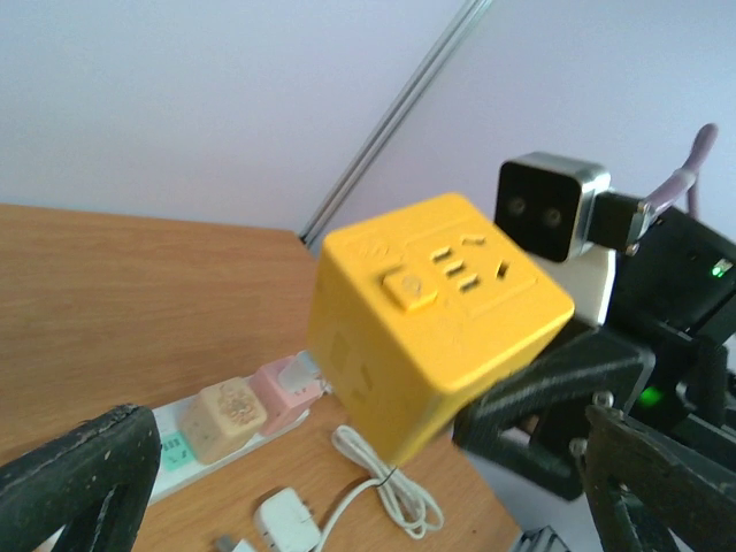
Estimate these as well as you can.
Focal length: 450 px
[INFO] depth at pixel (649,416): 26 cm
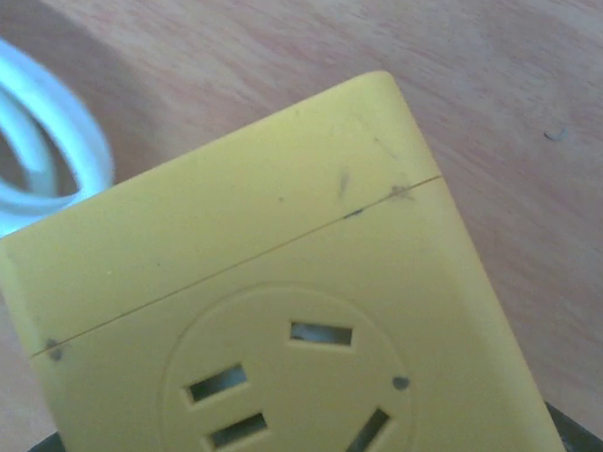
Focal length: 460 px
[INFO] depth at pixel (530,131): 12 cm
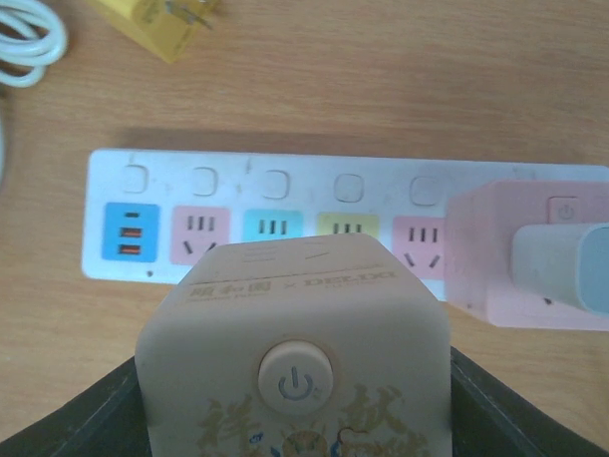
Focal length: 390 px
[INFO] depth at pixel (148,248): 23 cm
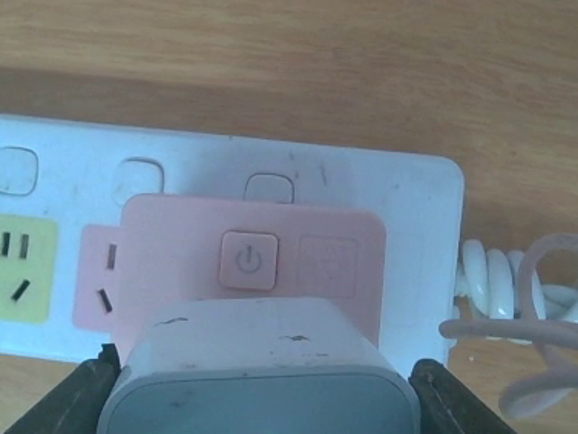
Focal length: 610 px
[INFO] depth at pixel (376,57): 22 cm
